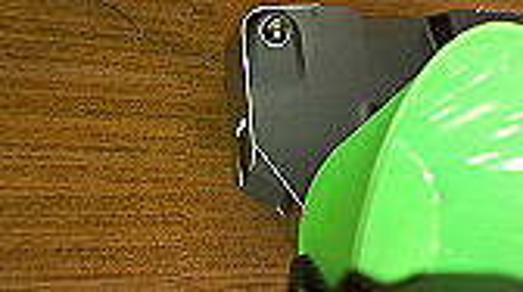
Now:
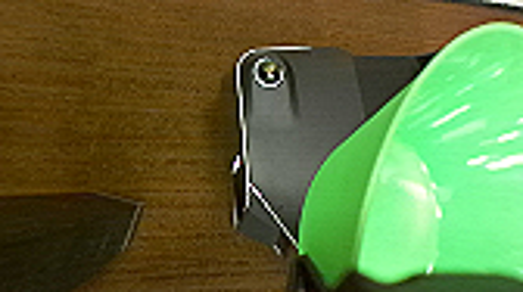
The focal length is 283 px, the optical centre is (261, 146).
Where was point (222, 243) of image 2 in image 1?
hidden
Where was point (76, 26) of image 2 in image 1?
out of view
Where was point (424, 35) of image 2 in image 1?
out of view
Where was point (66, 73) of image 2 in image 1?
out of view
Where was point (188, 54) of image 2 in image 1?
out of view
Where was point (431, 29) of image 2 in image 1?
out of view
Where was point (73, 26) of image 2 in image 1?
out of view
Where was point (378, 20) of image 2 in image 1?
out of view
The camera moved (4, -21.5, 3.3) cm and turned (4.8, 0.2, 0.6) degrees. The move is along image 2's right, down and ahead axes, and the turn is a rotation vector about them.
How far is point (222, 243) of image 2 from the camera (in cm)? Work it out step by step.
Same point in image 1: hidden, so can't triangulate
Estimated depth ≈ 72.3 cm
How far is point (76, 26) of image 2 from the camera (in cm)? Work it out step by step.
Same point in image 1: out of view, so can't triangulate
Estimated depth ≈ 72.1 cm
